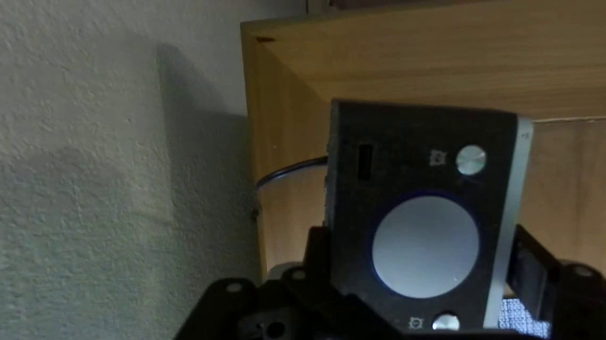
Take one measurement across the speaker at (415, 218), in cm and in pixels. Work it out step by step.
True size ≈ 6.9 cm
Edges: (325, 213), (515, 224)
Apparent size = √((515 - 325)² + (224 - 213)²) = 190 px
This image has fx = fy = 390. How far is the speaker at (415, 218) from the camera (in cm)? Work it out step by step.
Distance from the camera = focal length · true size / apparent size = 390 · 6.9 / 190 = 14.2 cm
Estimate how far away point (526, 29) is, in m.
0.251
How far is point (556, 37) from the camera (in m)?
0.249
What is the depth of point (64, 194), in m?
0.226
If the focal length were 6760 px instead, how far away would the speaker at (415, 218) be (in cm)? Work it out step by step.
Distance from the camera = focal length · true size / apparent size = 6760 · 6.9 / 190 = 245.5 cm
